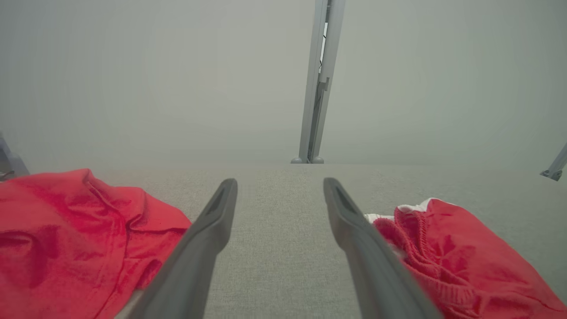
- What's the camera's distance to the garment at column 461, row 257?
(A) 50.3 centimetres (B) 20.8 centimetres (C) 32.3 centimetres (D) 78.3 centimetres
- (B)
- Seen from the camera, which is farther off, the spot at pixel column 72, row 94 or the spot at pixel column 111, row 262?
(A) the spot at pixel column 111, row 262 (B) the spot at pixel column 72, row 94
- (B)
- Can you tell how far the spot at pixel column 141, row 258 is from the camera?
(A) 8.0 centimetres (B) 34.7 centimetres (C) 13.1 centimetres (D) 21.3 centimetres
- (D)
